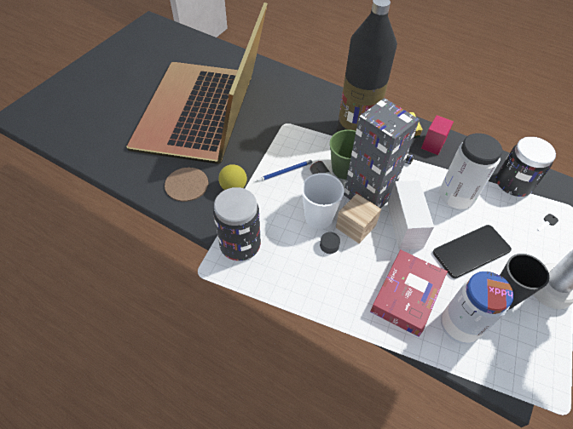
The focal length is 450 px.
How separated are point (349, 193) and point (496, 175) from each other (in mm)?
326

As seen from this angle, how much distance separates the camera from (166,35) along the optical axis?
1247 millimetres

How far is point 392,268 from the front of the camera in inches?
31.32

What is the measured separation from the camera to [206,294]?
179.7 centimetres

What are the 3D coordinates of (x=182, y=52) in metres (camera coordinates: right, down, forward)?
(-0.279, -0.434, 1.203)

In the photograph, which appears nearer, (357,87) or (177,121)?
(357,87)

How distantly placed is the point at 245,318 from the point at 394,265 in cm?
105.2

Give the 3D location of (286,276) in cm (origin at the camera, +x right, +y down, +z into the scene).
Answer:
(-0.1, 11.2, 81.7)

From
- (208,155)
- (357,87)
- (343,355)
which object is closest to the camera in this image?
(357,87)

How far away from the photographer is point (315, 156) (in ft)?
3.252

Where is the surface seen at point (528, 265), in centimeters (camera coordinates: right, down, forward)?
(40.4, 8.6, 75.1)

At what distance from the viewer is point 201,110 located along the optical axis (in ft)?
3.454

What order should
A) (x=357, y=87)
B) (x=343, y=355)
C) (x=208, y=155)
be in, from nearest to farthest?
(x=357, y=87), (x=208, y=155), (x=343, y=355)

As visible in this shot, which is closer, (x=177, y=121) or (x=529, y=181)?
(x=529, y=181)

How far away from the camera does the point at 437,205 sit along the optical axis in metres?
0.918

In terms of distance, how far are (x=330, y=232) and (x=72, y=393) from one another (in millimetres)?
1245

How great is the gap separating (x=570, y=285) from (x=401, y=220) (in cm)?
29.3

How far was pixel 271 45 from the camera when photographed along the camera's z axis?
9.139ft

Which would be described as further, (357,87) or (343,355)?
(343,355)

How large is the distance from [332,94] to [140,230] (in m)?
1.196

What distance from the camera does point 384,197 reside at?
34.76 inches

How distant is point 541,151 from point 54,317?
5.607 feet

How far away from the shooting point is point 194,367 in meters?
1.629
